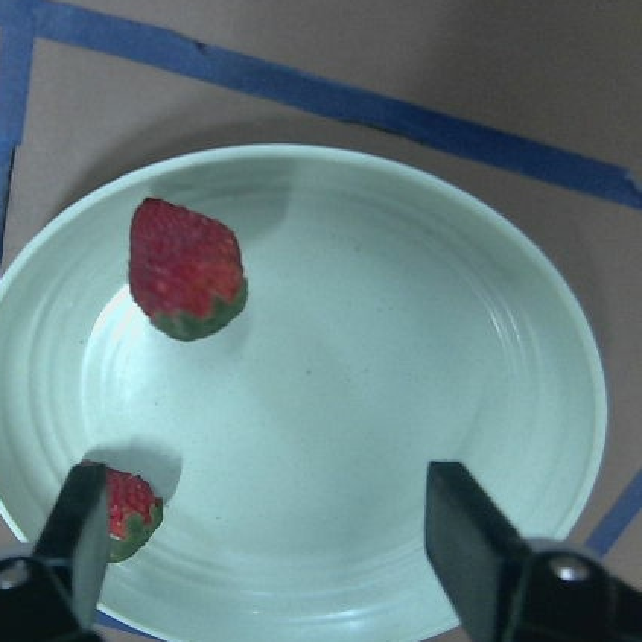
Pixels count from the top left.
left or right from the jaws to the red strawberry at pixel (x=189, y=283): left
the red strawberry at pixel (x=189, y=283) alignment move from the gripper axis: left by 19 mm; up by 41 mm
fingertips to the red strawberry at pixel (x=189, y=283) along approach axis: 39 mm
